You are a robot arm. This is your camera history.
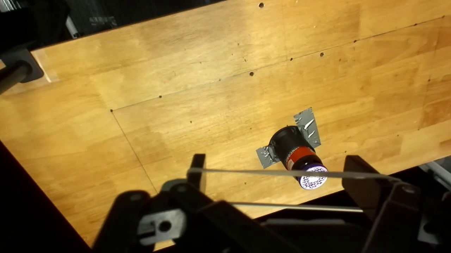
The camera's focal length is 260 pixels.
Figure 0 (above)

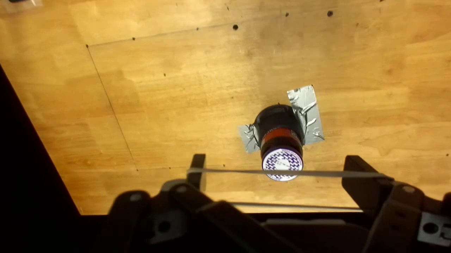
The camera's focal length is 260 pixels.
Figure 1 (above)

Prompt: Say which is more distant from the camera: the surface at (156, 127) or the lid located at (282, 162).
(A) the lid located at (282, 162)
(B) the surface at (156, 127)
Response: B

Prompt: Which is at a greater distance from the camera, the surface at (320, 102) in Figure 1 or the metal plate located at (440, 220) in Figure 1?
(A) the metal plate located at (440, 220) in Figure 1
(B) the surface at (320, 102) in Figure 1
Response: B

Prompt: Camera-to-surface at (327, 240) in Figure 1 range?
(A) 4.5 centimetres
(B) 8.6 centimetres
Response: B

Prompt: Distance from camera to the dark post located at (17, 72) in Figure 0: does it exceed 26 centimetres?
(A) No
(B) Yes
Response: B

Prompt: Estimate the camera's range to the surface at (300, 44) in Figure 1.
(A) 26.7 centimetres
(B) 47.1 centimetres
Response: B

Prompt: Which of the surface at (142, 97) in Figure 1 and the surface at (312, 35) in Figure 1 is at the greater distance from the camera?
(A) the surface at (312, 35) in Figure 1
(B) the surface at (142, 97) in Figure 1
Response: B

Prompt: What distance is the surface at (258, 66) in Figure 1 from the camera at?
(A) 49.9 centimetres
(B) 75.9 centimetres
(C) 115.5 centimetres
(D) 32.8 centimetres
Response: A

